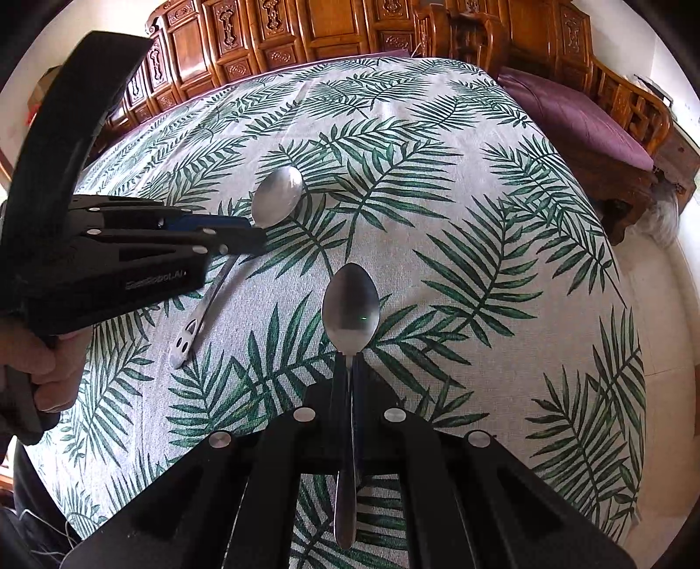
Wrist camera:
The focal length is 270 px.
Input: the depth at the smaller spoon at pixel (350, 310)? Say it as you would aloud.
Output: Fourteen centimetres
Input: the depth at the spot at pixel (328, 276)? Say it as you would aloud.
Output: Sixteen centimetres
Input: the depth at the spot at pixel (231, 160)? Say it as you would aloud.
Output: Twenty-four centimetres
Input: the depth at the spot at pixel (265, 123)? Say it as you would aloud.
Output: Twenty-eight centimetres
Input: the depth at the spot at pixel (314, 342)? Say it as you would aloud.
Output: Fourteen centimetres
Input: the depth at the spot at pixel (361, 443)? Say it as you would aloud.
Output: Seven centimetres
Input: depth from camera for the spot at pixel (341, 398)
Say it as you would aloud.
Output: Nine centimetres
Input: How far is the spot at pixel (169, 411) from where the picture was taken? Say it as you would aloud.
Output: Thirteen centimetres
